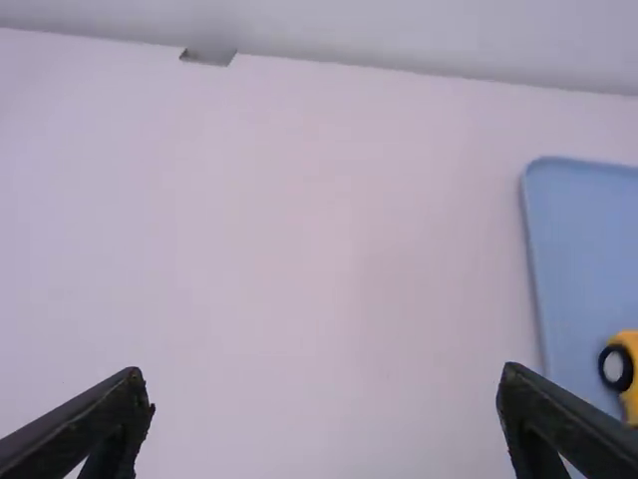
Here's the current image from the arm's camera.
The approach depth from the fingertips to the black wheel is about 11.7 cm.
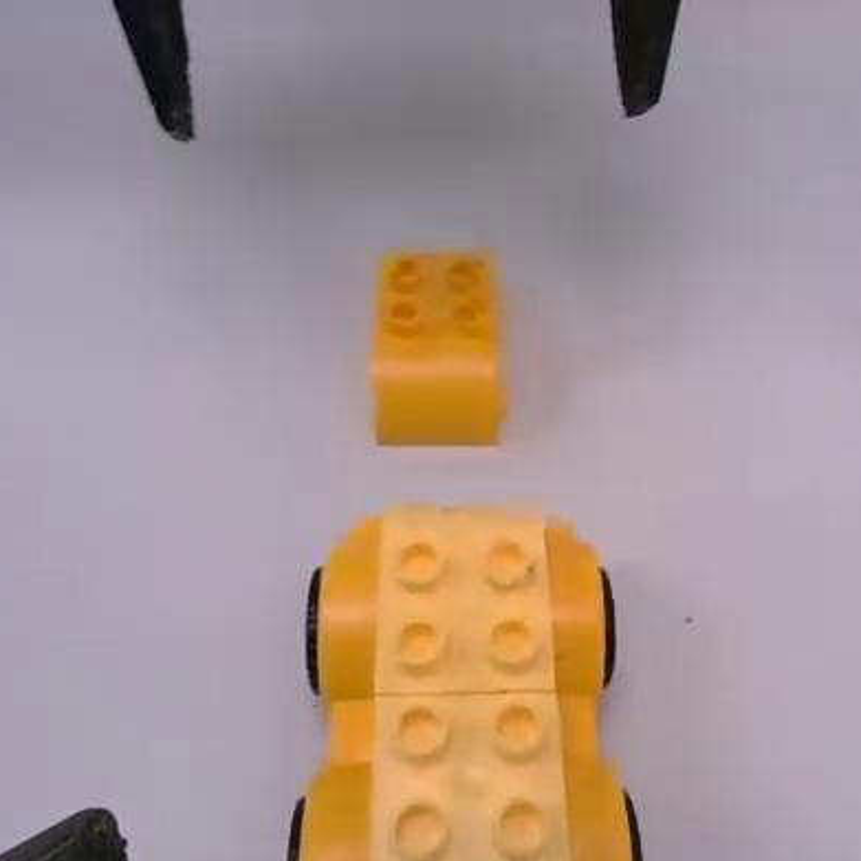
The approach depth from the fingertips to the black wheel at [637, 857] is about 3.8 cm.
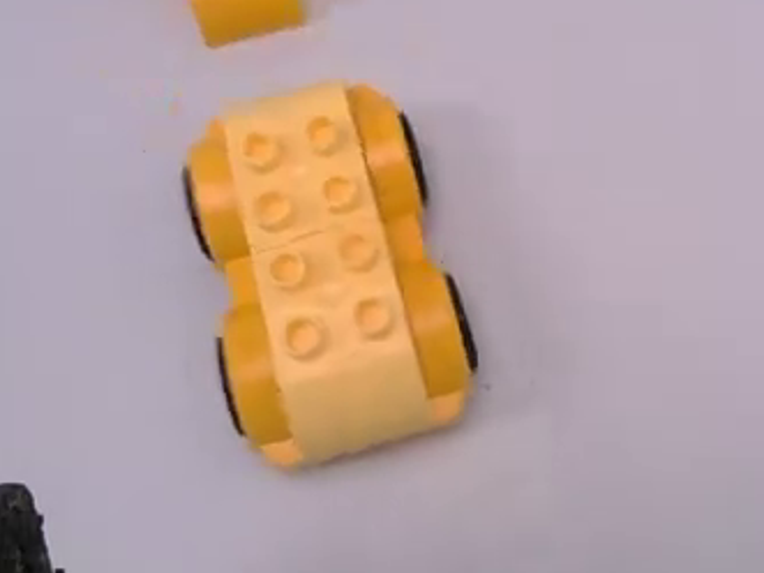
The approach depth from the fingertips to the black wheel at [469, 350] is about 11.2 cm.
